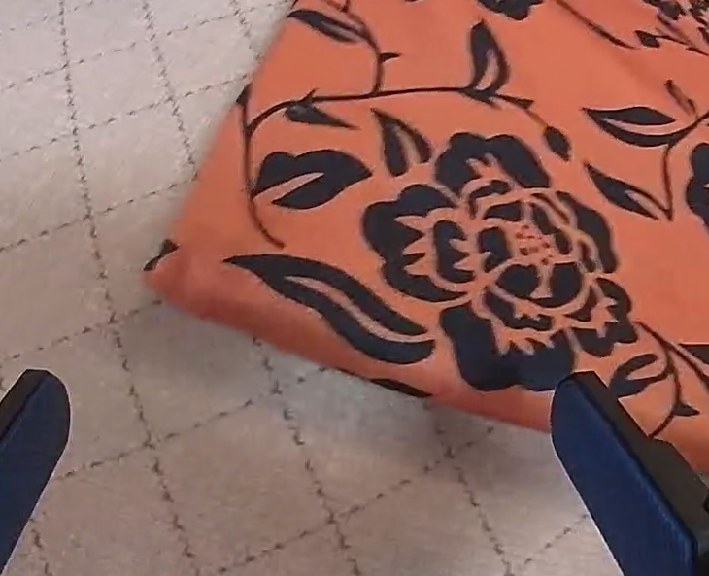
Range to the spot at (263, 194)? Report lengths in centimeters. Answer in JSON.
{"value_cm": 13.4}

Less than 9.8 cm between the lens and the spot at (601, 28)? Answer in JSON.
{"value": false}

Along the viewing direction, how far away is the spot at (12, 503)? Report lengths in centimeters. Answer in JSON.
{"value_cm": 8.1}

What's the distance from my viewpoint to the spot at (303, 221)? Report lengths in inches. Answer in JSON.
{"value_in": 5.2}

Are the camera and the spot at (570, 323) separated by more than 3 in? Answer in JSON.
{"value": true}

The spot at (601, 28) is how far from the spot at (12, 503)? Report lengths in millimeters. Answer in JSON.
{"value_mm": 216}

